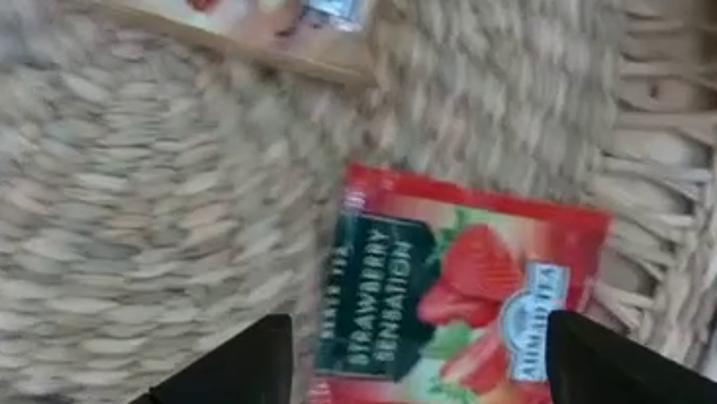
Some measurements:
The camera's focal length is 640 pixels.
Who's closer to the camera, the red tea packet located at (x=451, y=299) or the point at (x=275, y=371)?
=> the point at (x=275, y=371)
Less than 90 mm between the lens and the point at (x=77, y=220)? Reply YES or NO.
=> NO
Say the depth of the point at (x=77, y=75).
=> approximately 149 mm
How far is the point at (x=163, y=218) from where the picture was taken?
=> approximately 154 mm
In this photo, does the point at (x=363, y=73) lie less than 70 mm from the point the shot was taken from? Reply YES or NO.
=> NO
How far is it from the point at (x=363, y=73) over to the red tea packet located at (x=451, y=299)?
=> approximately 62 mm
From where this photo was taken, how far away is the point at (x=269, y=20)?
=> approximately 150 mm
